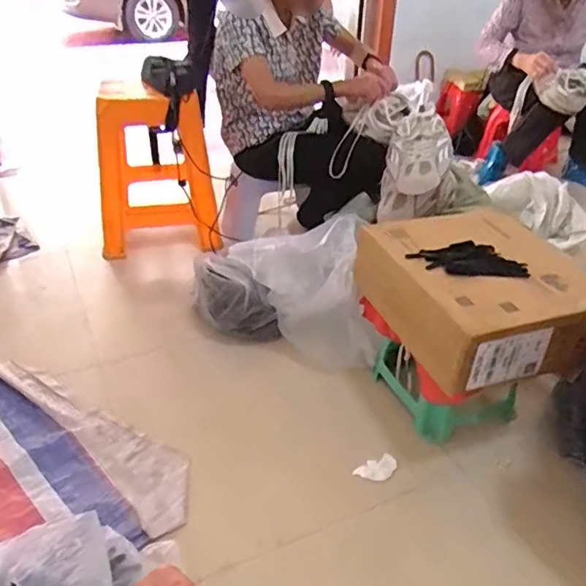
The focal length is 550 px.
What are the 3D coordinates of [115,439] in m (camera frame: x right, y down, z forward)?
(-0.364, 0.301, 1.132)

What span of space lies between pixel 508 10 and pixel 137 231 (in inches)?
68.05

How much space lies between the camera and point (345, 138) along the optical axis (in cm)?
154.7

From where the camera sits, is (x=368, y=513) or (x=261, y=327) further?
(x=261, y=327)

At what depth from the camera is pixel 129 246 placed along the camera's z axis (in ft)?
5.917

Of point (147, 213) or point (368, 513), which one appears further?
point (147, 213)

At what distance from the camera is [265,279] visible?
1269mm

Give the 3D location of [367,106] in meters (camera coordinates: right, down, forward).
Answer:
(0.207, -0.521, 1.536)

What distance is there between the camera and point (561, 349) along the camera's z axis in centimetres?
98.5

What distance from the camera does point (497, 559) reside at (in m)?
0.914

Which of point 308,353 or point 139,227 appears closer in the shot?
point 308,353

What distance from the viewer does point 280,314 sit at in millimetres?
1426

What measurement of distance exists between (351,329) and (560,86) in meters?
1.448

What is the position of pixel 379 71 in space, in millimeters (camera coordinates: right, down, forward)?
(238, -611, 1517)

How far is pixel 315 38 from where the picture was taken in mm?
1667

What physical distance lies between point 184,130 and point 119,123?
24.6 centimetres

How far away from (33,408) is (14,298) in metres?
0.530

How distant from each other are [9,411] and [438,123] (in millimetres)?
1208

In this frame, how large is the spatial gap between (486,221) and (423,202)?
0.739 feet

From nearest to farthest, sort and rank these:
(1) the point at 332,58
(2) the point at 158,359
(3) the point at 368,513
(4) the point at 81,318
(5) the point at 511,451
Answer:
(3) the point at 368,513 < (5) the point at 511,451 < (2) the point at 158,359 < (4) the point at 81,318 < (1) the point at 332,58

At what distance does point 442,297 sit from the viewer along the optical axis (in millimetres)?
940

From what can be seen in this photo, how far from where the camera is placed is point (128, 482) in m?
1.054

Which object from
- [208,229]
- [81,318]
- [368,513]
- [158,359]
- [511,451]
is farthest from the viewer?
[208,229]
